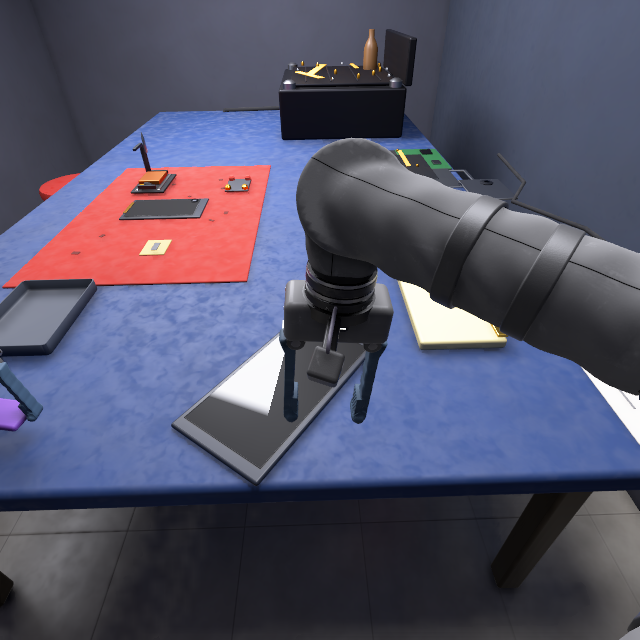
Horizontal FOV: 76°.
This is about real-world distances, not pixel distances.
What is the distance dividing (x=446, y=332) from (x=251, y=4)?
3.624m

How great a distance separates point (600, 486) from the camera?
705 mm

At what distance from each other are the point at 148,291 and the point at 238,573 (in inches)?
36.22

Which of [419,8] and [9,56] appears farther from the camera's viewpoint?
[419,8]

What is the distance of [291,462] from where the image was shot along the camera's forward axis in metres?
0.714

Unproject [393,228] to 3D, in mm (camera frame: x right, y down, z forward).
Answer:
(48, -60, 267)

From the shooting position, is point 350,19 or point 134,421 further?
point 350,19

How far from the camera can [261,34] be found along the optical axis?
3.436 meters

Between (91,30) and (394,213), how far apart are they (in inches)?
172.03

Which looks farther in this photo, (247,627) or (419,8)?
(419,8)

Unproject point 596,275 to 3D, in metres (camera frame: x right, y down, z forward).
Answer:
(0.146, -0.024, 0.215)

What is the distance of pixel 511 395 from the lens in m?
0.827

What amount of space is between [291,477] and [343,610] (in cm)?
78.8

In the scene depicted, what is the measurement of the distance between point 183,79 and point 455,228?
418.3cm

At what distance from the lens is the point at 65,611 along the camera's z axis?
47.47 inches

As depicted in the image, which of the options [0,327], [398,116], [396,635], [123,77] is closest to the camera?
[0,327]

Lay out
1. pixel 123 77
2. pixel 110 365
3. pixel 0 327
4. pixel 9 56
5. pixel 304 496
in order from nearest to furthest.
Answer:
1. pixel 304 496
2. pixel 110 365
3. pixel 0 327
4. pixel 9 56
5. pixel 123 77

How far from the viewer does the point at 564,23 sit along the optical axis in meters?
1.866

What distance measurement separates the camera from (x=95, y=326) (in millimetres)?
1021

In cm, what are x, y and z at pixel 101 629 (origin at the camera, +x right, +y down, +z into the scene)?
(-63.1, 89.4, 117.0)

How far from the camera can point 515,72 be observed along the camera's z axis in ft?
7.604

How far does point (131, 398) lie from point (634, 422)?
0.986 metres

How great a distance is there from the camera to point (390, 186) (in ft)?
0.898
